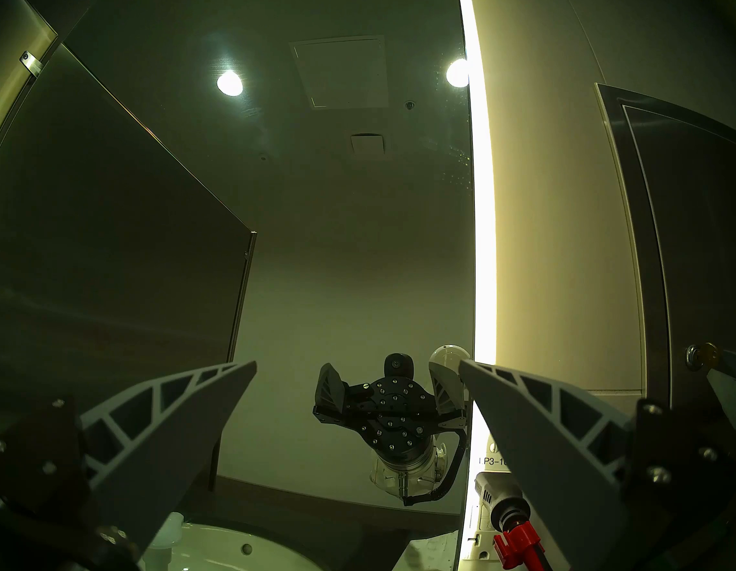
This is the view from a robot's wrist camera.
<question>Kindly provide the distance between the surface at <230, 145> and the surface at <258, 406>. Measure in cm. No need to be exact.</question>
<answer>130 centimetres or so.</answer>
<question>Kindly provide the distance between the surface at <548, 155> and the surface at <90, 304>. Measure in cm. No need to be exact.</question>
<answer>59 centimetres or so.</answer>
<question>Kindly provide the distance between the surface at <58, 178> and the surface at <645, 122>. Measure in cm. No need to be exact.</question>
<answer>71 centimetres or so.</answer>
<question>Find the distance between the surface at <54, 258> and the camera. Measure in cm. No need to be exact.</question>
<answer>Somewhere near 34 centimetres.</answer>
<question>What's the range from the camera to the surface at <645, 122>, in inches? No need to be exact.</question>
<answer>Close to 10 inches.</answer>
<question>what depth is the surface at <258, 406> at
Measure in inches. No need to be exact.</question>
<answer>I'd say 56 inches.</answer>
